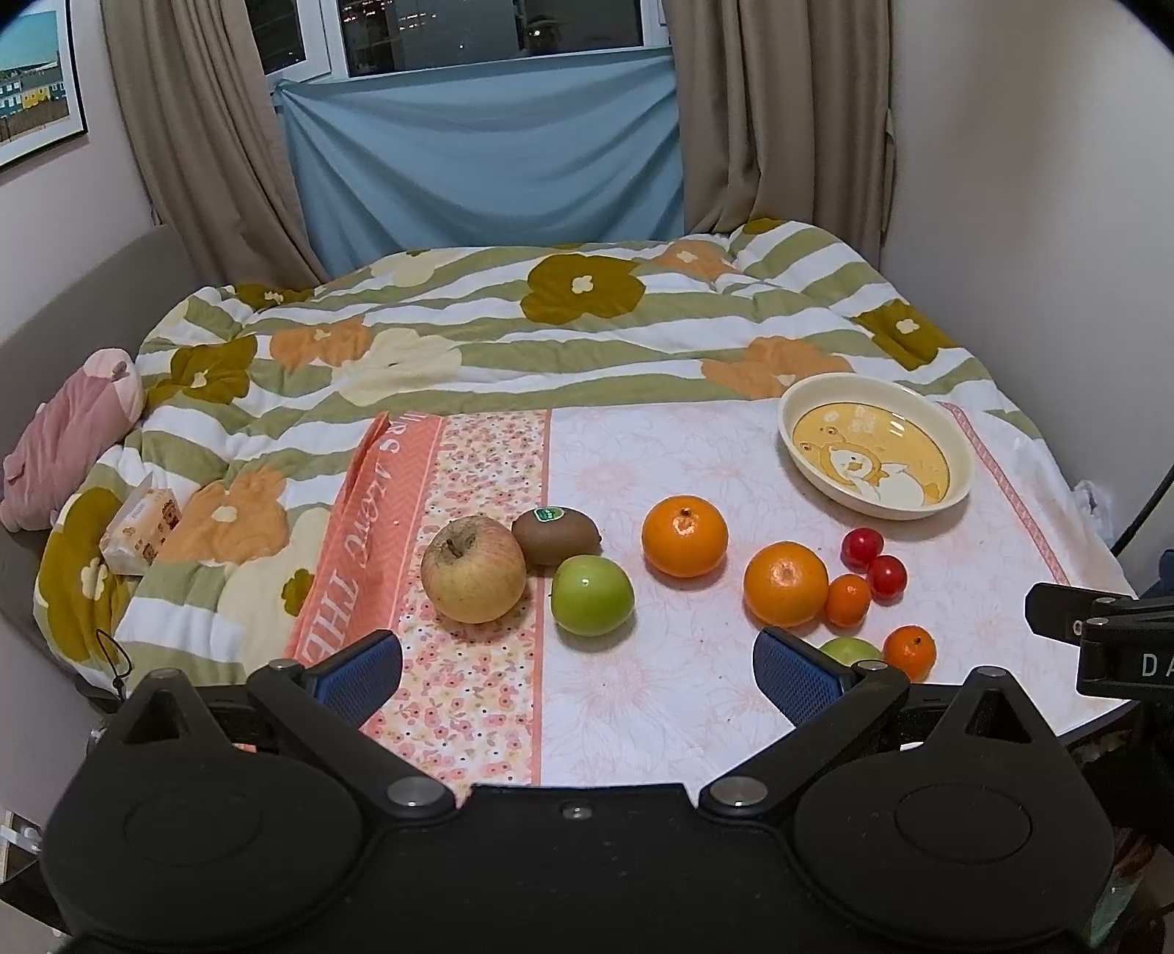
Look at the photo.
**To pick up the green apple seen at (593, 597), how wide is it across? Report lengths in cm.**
5.4 centimeters or so.

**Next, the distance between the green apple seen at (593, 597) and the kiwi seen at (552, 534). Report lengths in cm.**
About 6.7 centimeters, straight-line.

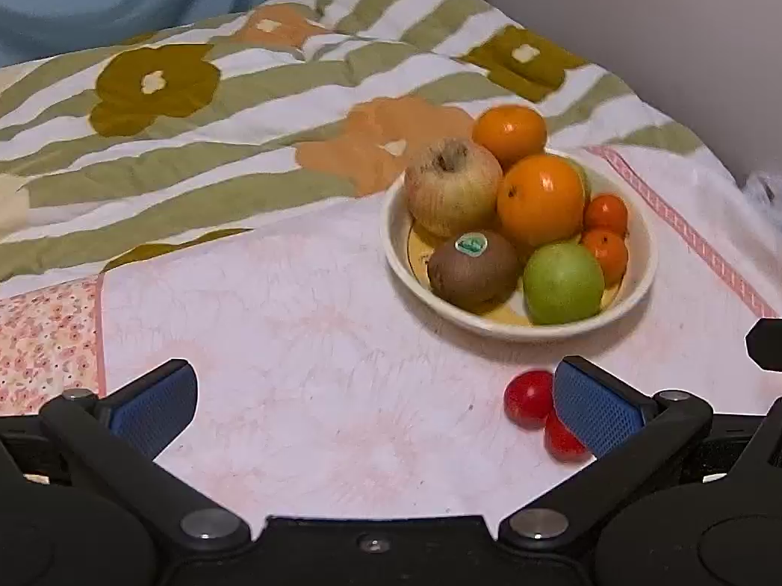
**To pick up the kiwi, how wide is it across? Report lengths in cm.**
5.9 centimeters or so.

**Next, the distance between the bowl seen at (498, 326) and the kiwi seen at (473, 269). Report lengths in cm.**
About 4.2 centimeters, straight-line.

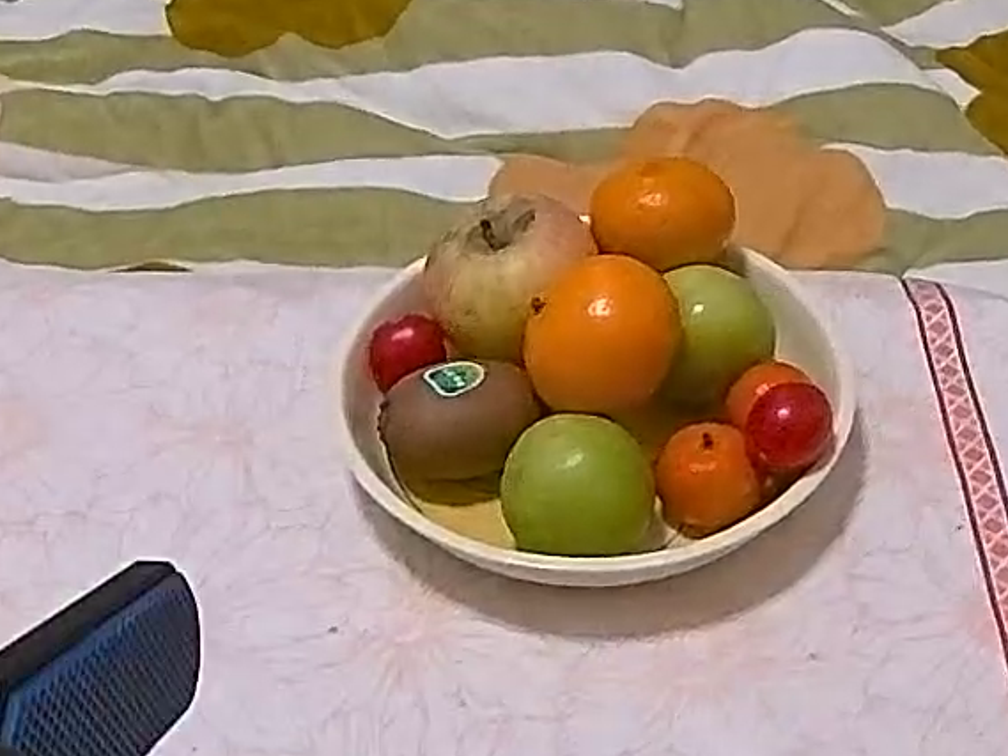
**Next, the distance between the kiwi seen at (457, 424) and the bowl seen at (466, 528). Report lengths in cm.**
About 3.8 centimeters, straight-line.

